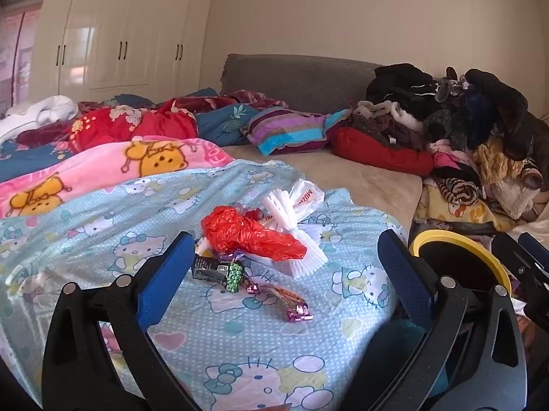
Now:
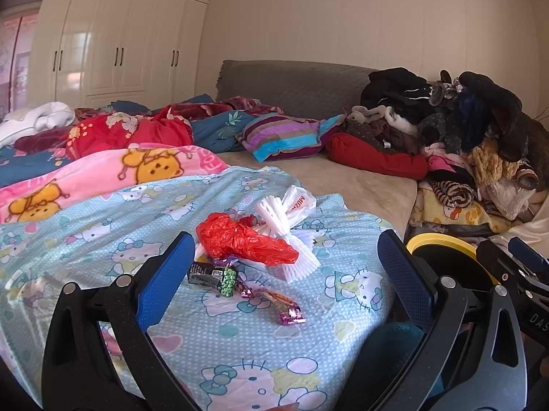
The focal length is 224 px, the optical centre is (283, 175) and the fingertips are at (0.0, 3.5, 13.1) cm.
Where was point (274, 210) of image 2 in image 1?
[282, 203]
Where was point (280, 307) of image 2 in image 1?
[287, 304]
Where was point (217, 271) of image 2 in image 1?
[223, 267]
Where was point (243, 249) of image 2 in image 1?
[250, 243]
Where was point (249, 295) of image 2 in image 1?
[255, 291]
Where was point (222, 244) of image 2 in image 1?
[228, 238]
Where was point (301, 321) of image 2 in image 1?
[308, 318]
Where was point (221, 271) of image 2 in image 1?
[227, 266]
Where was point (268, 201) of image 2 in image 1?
[276, 195]
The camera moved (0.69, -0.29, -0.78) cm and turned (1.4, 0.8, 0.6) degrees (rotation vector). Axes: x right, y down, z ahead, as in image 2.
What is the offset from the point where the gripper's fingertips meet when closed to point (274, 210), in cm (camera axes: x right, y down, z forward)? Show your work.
Same point in image 1: (282, 203)
Lens distortion: small
Without the rotation = (282, 203) rotated by (-1.4, -0.8, -0.6) degrees = (279, 209)
Disparity in x = 279 − 274 = 5 px, too small to triangulate
Depth by eye ≈ 34.0 cm
Right of the camera = (x − centre x) × depth ÷ focal length = (274 − 283) × 34.0 ÷ 224 = -1.4 cm
Down from the camera = (y − centre y) × depth ÷ focal length = (210 − 175) × 34.0 ÷ 224 = 5.3 cm
From the fingertips = (right, down, depth) − fingertips = (-1.4, 5.3, 34.0) − (0.0, 3.5, 13.1) = (-1.4, 1.8, 20.9) cm
Would the fingertips close on that exact spot? no
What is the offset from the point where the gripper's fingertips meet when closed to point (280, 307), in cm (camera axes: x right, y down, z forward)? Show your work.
Same point in image 1: (287, 304)
Lens distortion: too large to triangulate
Depth by eye ≈ 25.1 cm
Right of the camera ≈ -0.3 cm
Down from the camera ≈ 17.1 cm
From the fingertips = (right, down, depth) − fingertips = (-0.3, 17.1, 25.1) − (0.0, 3.5, 13.1) = (-0.3, 13.6, 12.0) cm
Would the fingertips close on that exact spot? no
